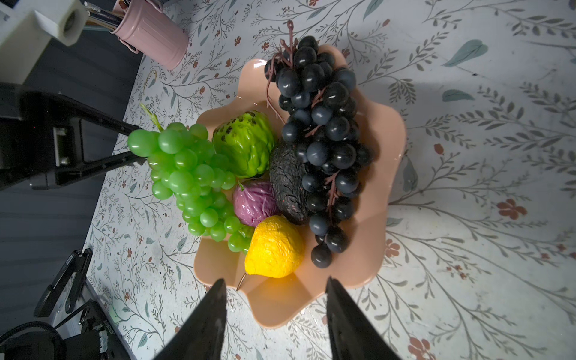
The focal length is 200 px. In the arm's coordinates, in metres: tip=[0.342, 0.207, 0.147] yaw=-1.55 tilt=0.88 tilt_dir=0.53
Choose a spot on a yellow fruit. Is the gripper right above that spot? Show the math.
Yellow fruit: pixel (274, 256)
Where the gripper would land: (332, 269)
Gap right in the image ≈ -0.045 m
Gap up in the image ≈ 0.008 m
Image right, in the arm's axes = (cos(yaw), sin(yaw)) = (cos(-1.55), sin(-1.55)) = (0.021, -1.000)
Image up, in the arm's axes = (-sin(yaw), cos(yaw)) = (1.000, 0.021)
Move = gap right × image right + gap up × image up = -0.045 × (0.021, -1.000) + 0.008 × (1.000, 0.021) = (0.007, 0.045) m
Goal = tip + move = (0.342, 0.207) + (0.007, 0.045) = (0.349, 0.252) m
Length of the move = √(0.007² + 0.045²) = 0.046 m
Lined up (within 0.02 m)? 0.046 ≥ 0.02, so no
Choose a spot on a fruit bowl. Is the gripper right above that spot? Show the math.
Fruit bowl: pixel (279, 298)
Where the gripper would land: (332, 269)
Gap right in the image ≈ -0.048 m
Gap up in the image ≈ -0.025 m
Image right, in the arm's axes = (cos(yaw), sin(yaw)) = (cos(-1.55), sin(-1.55)) = (0.021, -1.000)
Image up, in the arm's axes = (-sin(yaw), cos(yaw)) = (1.000, 0.021)
Move = gap right × image right + gap up × image up = -0.048 × (0.021, -1.000) + (-0.025) × (1.000, 0.021) = (-0.026, 0.047) m
Goal = tip + move = (0.342, 0.207) + (-0.026, 0.047) = (0.316, 0.254) m
Length of the move = √((-0.026)² + 0.047²) = 0.054 m
Lined up (within 0.02 m)? 0.054 ≥ 0.02, so no
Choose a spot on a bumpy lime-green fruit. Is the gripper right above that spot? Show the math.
Bumpy lime-green fruit: pixel (244, 139)
Where the gripper would land: (332, 269)
Gap right in the image ≈ -0.075 m
Gap up in the image ≈ 0.114 m
Image right, in the arm's axes = (cos(yaw), sin(yaw)) = (cos(-1.55), sin(-1.55)) = (0.021, -1.000)
Image up, in the arm's axes = (-sin(yaw), cos(yaw)) = (1.000, 0.021)
Move = gap right × image right + gap up × image up = -0.075 × (0.021, -1.000) + 0.114 × (1.000, 0.021) = (0.112, 0.077) m
Goal = tip + move = (0.342, 0.207) + (0.112, 0.077) = (0.454, 0.284) m
Length of the move = √(0.112² + 0.077²) = 0.136 m
Lined up (within 0.02 m)? 0.136 ≥ 0.02, so no
